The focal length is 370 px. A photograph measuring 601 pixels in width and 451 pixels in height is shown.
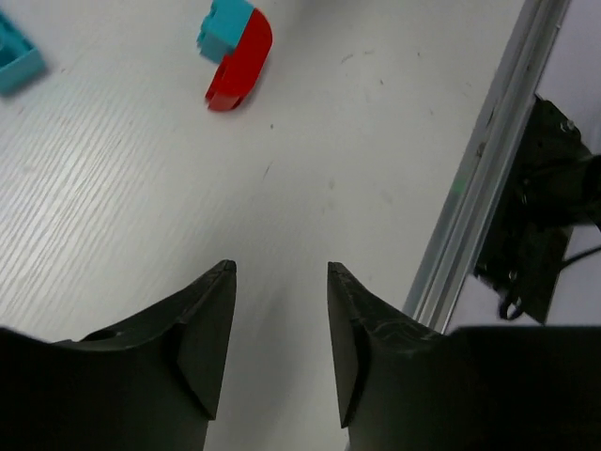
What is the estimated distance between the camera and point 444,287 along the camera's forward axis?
323 mm

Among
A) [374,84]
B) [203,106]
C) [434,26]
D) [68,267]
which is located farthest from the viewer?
[434,26]

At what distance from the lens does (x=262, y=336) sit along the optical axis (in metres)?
0.259

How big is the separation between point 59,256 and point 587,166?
0.401 meters

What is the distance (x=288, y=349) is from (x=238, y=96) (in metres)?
0.176

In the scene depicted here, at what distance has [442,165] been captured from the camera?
0.329 m

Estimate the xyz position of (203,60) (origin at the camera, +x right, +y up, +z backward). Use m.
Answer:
(-0.061, 0.114, -0.249)

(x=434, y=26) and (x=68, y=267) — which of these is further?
(x=434, y=26)

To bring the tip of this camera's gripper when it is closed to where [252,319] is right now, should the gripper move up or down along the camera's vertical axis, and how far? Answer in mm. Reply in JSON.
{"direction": "down", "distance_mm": 46}

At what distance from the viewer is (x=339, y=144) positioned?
28.8cm

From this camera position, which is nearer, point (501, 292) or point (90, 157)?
point (90, 157)

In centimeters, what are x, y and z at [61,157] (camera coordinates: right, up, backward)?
(-13.6, 4.2, -21.5)

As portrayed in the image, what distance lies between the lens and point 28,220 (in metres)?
0.207

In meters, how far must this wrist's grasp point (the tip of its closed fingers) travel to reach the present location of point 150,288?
0.120

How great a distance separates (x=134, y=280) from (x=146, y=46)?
0.149 m

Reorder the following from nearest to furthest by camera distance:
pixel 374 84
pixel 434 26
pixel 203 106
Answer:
pixel 203 106, pixel 374 84, pixel 434 26

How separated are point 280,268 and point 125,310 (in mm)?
105

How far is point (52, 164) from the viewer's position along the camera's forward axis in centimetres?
21.3

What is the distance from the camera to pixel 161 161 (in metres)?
0.236

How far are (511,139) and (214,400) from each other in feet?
1.204

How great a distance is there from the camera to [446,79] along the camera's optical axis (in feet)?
1.096

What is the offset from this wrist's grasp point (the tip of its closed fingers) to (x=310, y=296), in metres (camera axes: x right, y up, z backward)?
(0.018, -0.033, -0.125)

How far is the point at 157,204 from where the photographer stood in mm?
235

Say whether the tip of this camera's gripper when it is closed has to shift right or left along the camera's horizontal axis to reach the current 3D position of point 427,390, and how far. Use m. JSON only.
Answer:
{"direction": "right", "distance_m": 0.023}

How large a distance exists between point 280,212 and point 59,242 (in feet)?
0.457

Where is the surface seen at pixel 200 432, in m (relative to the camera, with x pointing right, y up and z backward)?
(-0.026, -0.057, -0.102)

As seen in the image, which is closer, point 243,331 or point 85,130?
point 85,130
